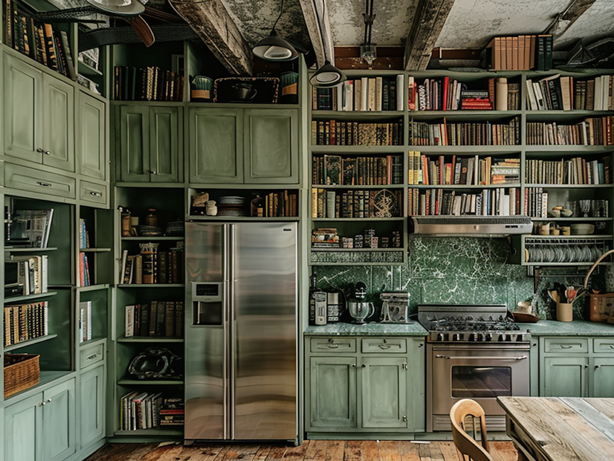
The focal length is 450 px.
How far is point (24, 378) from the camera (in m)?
2.855
